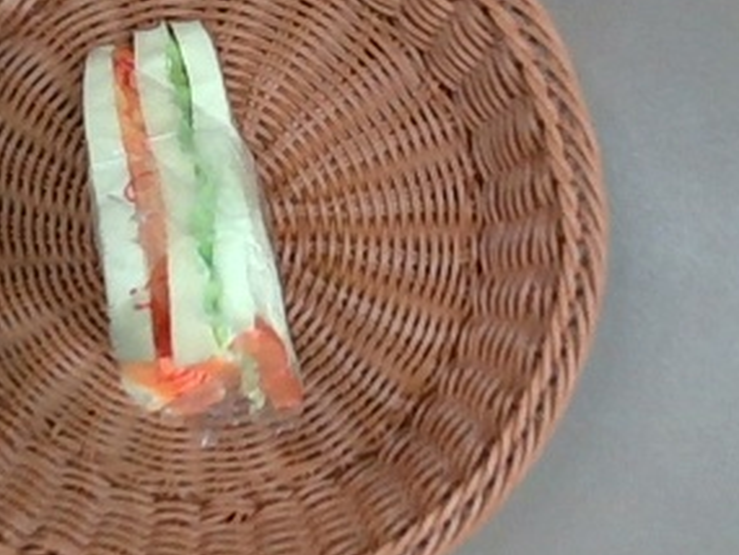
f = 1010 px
If this photo were rotated a quarter turn clockwise, which part would the round reddish-brown basket seen at (517,99) end up in, top or bottom?
Answer: Bottom
Would a sticker reading 'bigger of the pair' be misplaced if it went on the round reddish-brown basket seen at (517,99) rather than the sandwich?
Answer: No
If both sat the same distance from one lamp, which of the sandwich or the round reddish-brown basket seen at (517,99) would cast the larger shadow?
Answer: The round reddish-brown basket
Does the sandwich come before or after the image centre in a right-to-left scan?
Answer: After
